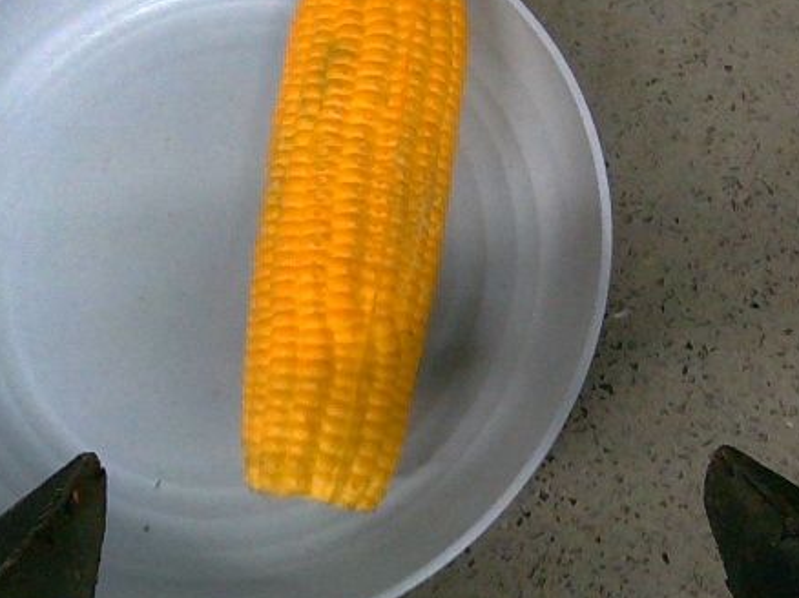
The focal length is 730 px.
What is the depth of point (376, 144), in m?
0.18
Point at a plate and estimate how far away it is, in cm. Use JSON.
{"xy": [33, 263], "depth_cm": 23.5}
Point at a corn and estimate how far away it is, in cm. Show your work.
Position in the image: (354, 217)
Endpoints: (262, 208), (441, 233)
Span in the image = sqrt((441 - 262)^2 + (233 - 208)^2) = 181 px
Real span: about 4.6 cm
Depth = focal length * real span / span in the image = 730 * 4.6 / 181 = 18.6 cm
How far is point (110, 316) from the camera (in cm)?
22.7
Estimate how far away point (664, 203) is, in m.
0.22
